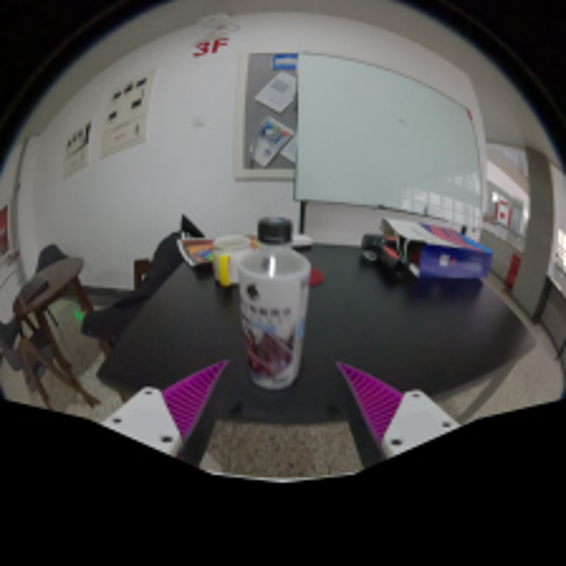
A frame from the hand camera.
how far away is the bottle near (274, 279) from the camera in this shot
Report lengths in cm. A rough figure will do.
Estimated at 18cm.
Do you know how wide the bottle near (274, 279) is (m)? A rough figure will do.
Looks like 0.06m.
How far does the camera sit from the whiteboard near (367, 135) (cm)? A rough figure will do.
Its depth is about 82cm.
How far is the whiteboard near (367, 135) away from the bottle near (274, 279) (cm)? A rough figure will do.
It's about 103cm.
